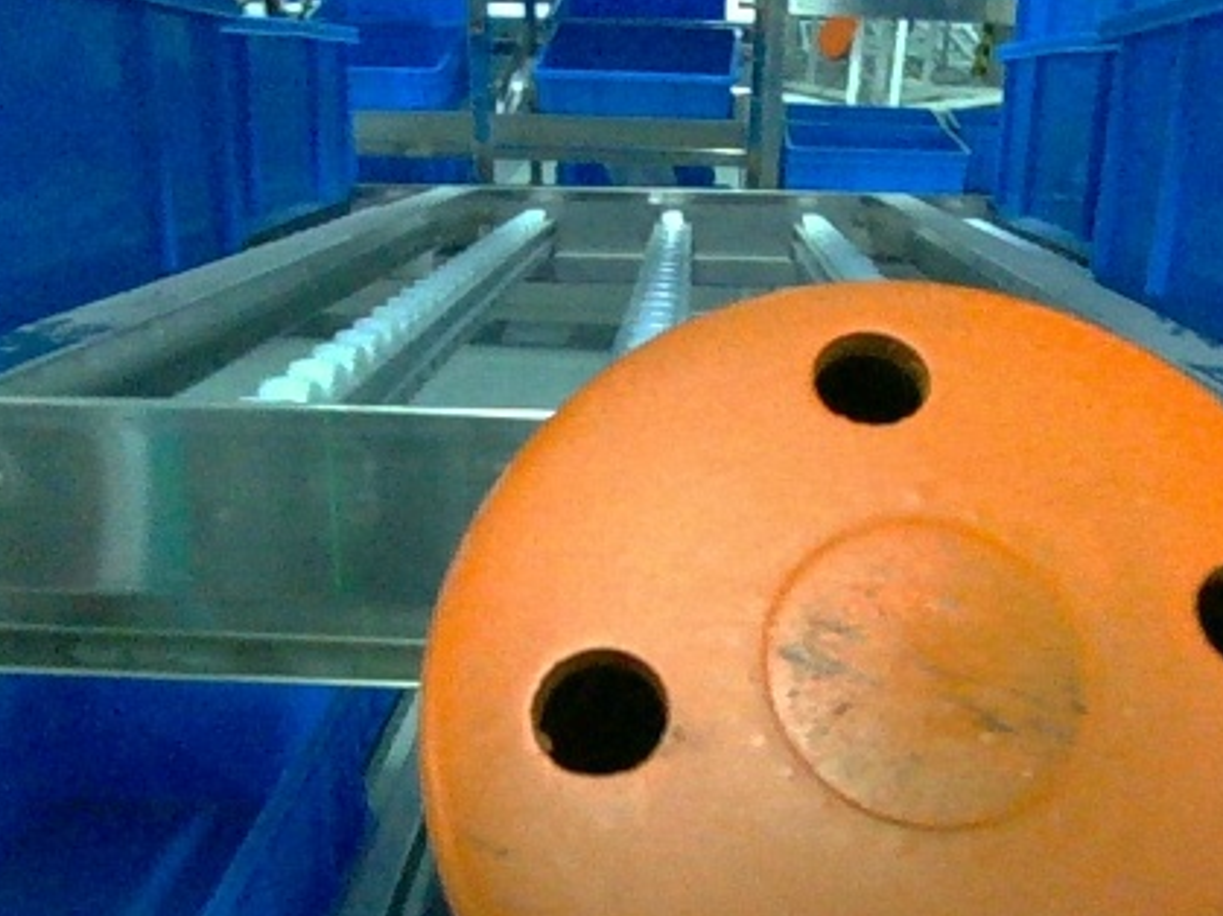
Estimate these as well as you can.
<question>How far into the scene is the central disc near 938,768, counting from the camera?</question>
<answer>2.9 in</answer>
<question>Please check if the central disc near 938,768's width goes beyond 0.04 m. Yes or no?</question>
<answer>no</answer>
